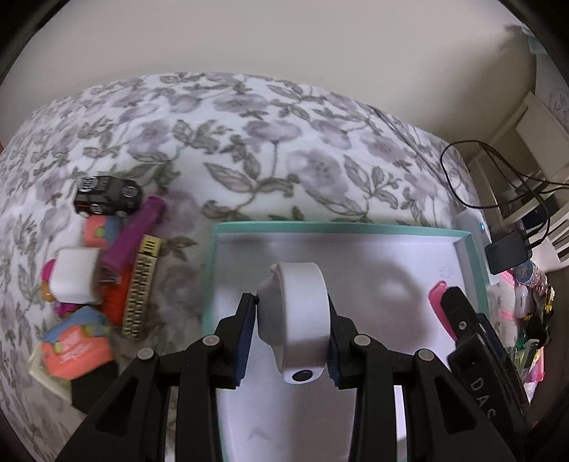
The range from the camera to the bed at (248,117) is 24.2cm.
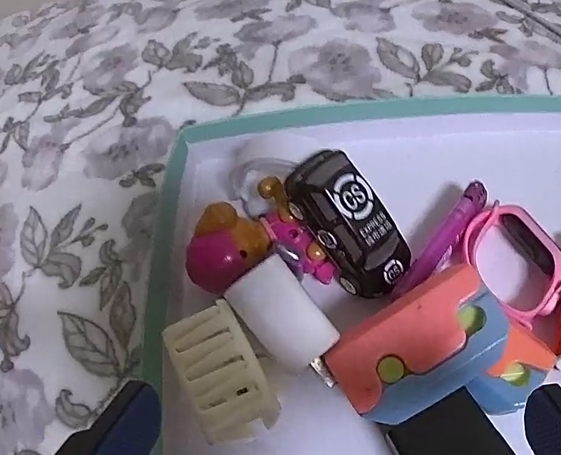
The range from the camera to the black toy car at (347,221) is 18.1cm.
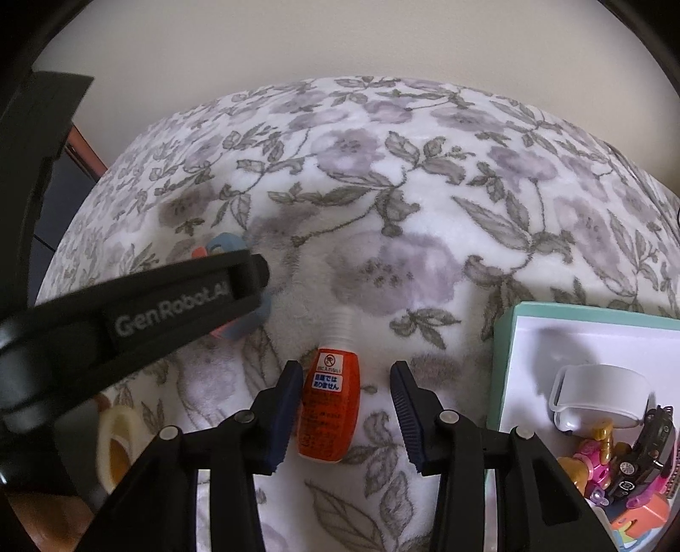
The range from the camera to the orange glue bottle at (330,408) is 10.2cm.
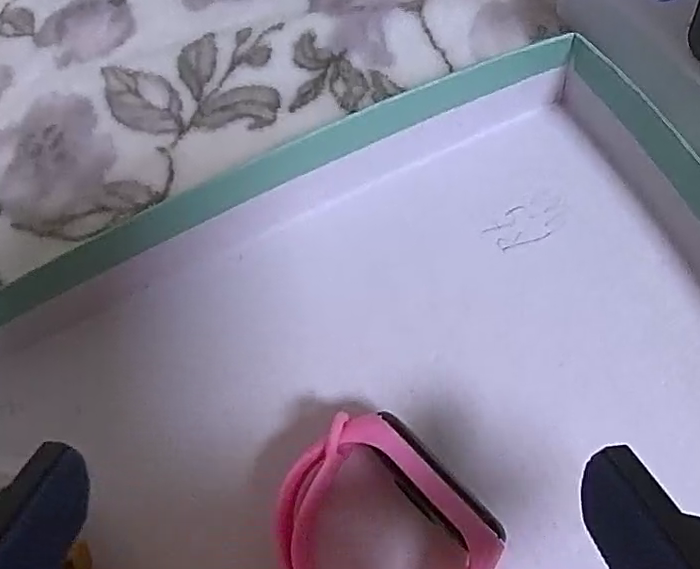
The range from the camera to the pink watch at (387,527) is 15.2cm.
